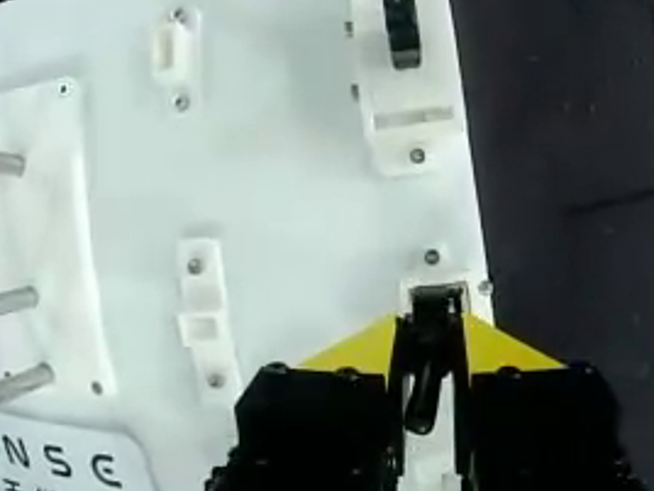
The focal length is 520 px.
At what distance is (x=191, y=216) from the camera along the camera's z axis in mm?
174

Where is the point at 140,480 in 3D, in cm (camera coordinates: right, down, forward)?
(-8.0, 9.7, 18.7)

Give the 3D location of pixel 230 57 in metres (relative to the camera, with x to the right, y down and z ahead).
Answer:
(-0.035, -0.062, 0.168)

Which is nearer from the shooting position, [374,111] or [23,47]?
[374,111]

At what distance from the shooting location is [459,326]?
102 mm

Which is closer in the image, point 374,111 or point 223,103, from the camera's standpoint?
point 374,111

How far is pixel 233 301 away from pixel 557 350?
0.113 meters

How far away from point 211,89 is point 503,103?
10.1cm

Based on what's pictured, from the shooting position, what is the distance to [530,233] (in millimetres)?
166

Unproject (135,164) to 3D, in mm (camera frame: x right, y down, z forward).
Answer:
(-70, -25, 176)

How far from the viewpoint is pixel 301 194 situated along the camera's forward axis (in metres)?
0.168

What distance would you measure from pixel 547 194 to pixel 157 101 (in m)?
0.141

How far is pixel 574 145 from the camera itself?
0.529 feet

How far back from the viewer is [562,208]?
6.45 inches

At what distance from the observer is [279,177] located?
0.168m

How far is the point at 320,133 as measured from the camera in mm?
165

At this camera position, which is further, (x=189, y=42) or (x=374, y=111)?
(x=189, y=42)

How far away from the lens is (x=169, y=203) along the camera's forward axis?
17.5 centimetres

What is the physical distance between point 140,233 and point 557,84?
157 millimetres

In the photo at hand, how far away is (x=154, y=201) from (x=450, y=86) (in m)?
0.108

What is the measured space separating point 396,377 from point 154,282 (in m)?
0.115
